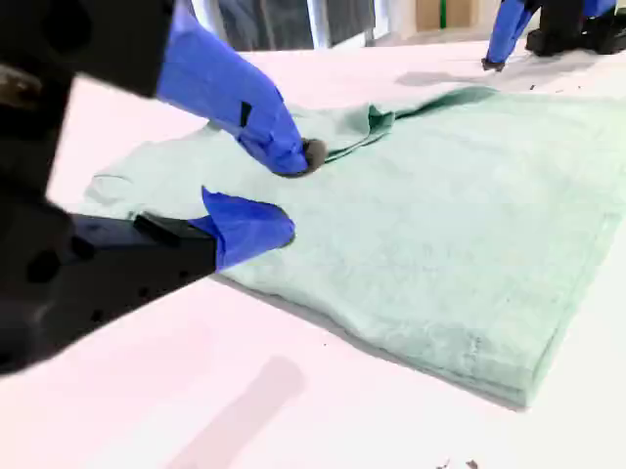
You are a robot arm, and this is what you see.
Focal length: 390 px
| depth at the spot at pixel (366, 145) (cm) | 21.9 |
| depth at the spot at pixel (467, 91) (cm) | 24.0 |
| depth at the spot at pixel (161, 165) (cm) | 23.9 |
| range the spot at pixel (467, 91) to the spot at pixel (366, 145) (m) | 0.080 |
